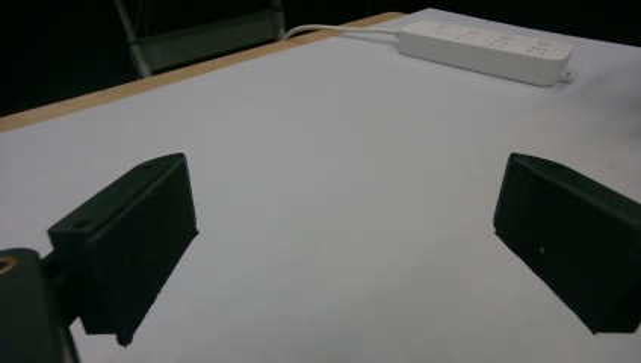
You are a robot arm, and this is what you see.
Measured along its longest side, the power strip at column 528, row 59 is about 20.1 centimeters.
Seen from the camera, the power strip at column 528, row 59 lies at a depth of 36.9 centimeters.
